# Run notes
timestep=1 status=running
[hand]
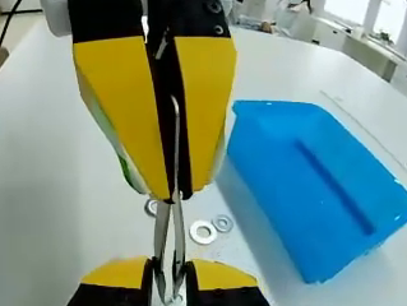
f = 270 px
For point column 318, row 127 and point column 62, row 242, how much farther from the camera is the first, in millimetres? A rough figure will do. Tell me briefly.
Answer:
Just about 138 millimeters.
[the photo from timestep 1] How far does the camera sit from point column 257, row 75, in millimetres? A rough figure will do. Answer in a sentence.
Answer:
Its depth is about 473 millimeters.
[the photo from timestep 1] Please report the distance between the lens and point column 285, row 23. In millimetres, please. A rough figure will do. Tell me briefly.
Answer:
Roughly 2055 millimeters from the viewpoint.
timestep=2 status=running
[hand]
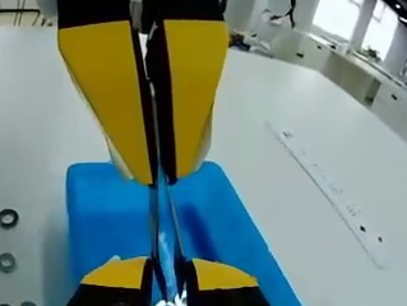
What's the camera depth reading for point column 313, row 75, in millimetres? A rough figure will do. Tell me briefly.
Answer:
917 millimeters, roughly.
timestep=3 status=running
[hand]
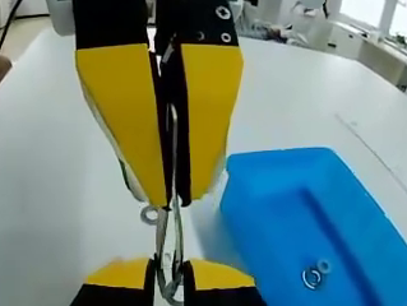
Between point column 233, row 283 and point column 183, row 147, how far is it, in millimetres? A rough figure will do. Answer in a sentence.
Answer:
It comes to 51 millimeters.
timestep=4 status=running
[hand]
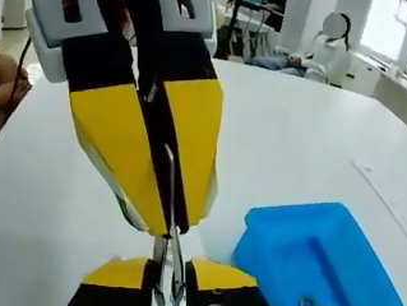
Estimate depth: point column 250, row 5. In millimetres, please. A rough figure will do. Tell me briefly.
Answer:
Roughly 1716 millimeters from the viewpoint.
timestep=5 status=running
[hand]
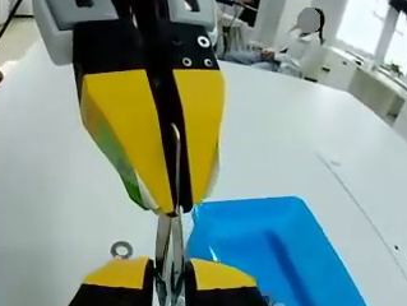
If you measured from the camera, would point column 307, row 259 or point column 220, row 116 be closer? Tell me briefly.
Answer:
Point column 220, row 116, it seems.
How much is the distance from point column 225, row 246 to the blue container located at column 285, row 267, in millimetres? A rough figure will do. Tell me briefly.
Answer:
Somewhere around 67 millimeters.
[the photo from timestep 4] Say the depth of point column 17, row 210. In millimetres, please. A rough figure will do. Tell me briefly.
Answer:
Roughly 202 millimeters from the viewpoint.
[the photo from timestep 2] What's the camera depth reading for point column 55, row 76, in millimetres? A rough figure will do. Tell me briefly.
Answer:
368 millimeters.
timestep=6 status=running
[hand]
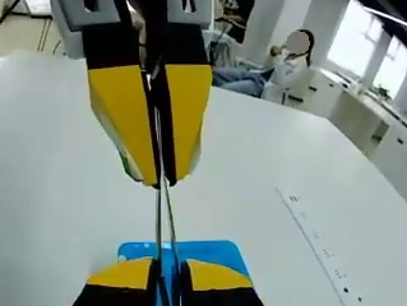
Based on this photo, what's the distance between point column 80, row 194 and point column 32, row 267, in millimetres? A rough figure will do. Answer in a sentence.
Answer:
It comes to 119 millimeters.
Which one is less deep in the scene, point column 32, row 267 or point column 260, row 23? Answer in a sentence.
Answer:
Point column 32, row 267 is nearer the lens.
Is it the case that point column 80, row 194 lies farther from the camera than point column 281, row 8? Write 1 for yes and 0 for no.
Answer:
0
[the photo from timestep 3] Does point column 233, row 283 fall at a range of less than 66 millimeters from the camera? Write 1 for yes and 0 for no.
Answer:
0
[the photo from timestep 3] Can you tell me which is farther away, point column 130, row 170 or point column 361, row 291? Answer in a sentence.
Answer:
The more distant is point column 361, row 291.
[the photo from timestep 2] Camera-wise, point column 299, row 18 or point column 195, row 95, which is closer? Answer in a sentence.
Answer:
Point column 195, row 95 is closest.
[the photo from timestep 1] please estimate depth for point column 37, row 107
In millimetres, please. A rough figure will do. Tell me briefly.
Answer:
Looks like 252 millimeters.
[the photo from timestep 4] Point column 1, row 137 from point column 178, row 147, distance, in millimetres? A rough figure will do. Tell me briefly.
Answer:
Looks like 308 millimeters.
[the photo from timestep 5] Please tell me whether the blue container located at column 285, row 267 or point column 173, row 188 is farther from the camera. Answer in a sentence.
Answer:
The blue container located at column 285, row 267 is deeper.
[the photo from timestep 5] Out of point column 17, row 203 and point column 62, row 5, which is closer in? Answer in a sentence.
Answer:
I'd say point column 62, row 5.
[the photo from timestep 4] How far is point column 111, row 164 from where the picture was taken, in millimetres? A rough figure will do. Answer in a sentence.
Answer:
The camera is 73 millimeters from point column 111, row 164.
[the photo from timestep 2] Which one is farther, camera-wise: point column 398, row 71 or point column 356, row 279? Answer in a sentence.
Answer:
That's point column 398, row 71.
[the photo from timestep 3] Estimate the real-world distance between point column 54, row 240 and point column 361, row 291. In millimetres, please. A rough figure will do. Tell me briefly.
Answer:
Looks like 255 millimeters.
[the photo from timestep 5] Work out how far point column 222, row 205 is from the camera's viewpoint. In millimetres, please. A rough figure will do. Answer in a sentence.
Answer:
It's 226 millimeters away.
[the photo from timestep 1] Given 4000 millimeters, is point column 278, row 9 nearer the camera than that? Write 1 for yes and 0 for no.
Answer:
1
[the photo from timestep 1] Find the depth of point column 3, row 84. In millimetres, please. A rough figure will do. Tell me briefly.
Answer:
272 millimeters or so.
